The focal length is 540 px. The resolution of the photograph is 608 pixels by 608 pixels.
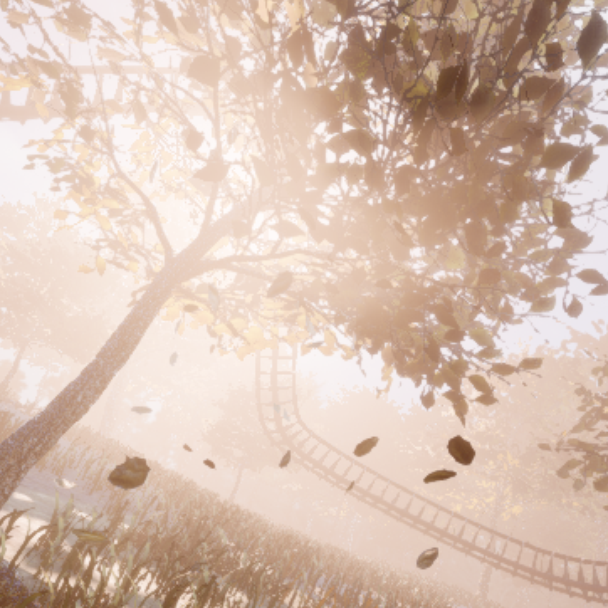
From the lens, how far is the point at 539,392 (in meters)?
48.8

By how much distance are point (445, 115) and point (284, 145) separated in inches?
79.2

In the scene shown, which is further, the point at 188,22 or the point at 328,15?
the point at 328,15

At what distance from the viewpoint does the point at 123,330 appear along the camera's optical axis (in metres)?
8.80

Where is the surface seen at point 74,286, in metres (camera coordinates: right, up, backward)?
(-15.97, 1.01, -38.06)

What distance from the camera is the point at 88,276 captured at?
39208mm

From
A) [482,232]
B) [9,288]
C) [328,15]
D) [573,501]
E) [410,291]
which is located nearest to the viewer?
[482,232]

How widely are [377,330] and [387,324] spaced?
70cm

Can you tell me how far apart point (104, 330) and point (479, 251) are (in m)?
35.9

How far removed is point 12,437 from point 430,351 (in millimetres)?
6531

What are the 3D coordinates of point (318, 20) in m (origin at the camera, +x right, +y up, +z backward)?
(0.27, 5.08, -10.47)

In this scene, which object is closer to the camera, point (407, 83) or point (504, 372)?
point (407, 83)

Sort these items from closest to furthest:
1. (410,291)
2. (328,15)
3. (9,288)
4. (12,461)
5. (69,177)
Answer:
(12,461), (410,291), (328,15), (69,177), (9,288)

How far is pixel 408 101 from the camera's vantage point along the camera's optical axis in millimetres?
6709

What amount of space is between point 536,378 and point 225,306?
46.5 m

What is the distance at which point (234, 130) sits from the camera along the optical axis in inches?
295

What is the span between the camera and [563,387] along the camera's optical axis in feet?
170

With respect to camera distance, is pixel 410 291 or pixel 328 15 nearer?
pixel 410 291

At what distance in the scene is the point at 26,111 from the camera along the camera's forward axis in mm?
20109

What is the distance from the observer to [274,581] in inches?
609

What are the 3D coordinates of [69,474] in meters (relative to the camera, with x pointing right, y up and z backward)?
(-7.79, -5.73, -17.43)

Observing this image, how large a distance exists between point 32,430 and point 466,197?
6809 millimetres

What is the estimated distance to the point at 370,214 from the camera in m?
7.40
